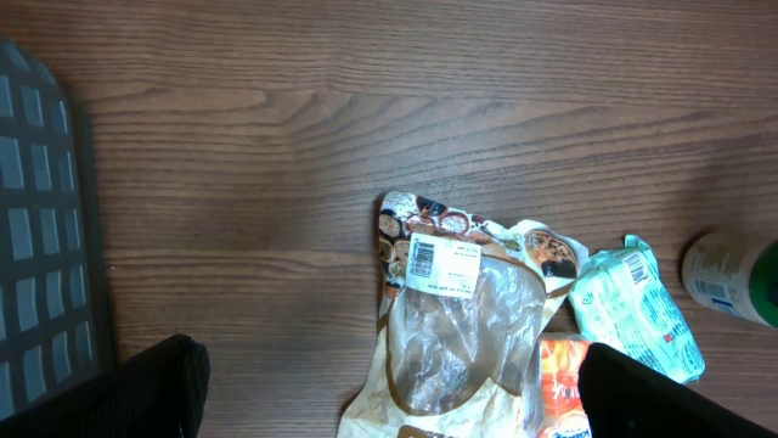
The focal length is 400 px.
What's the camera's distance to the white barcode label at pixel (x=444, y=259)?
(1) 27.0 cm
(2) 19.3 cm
1
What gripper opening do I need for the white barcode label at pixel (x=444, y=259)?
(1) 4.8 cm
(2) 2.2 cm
1
